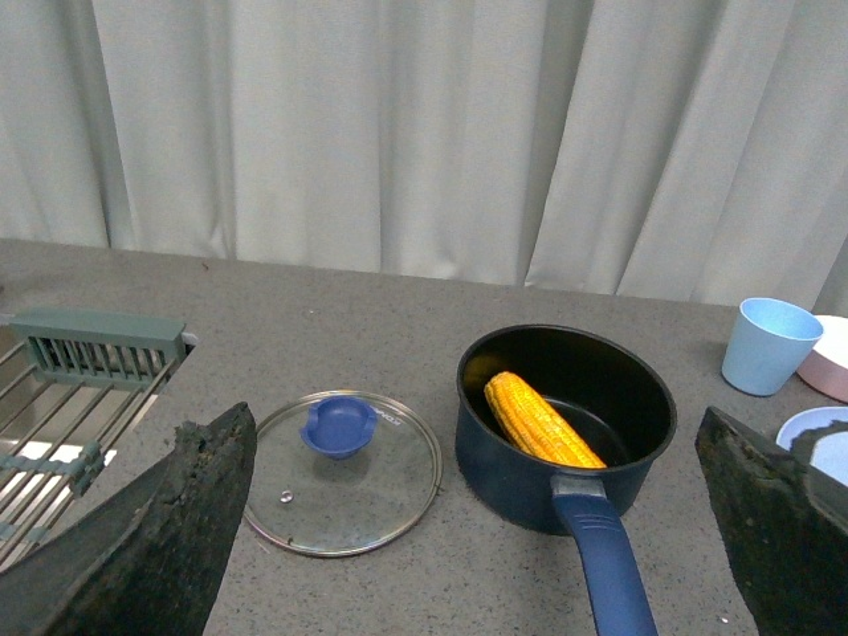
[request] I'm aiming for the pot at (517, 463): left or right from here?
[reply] right
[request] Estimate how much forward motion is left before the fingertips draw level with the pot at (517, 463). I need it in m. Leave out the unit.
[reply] 0.188
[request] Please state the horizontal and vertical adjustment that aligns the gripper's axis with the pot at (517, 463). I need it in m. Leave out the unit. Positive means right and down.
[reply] [0.055, 0.196]
